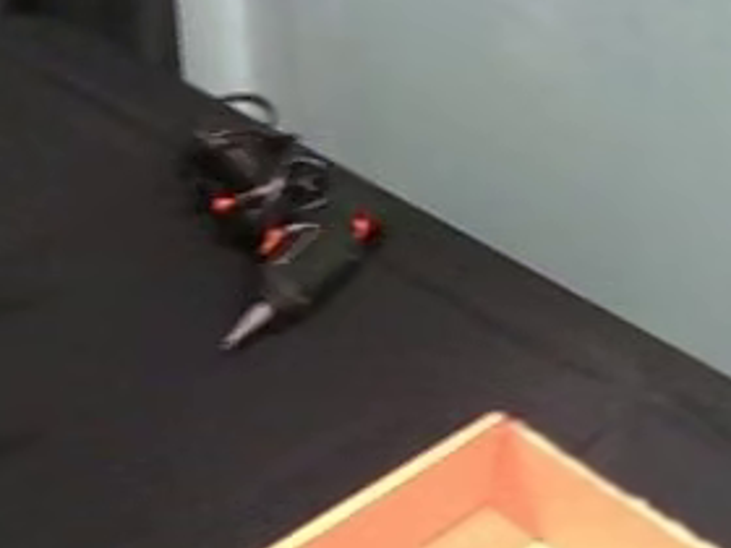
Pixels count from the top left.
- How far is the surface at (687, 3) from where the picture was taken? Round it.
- The camera is 0.72 metres from the surface at (687, 3).
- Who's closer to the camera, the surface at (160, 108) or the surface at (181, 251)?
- The surface at (181, 251) is closer to the camera.
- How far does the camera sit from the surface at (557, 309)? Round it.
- Its depth is about 0.48 metres.
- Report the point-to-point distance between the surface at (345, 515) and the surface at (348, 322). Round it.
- Roughly 0.16 metres.
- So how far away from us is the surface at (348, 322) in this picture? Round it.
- 0.46 metres, roughly.
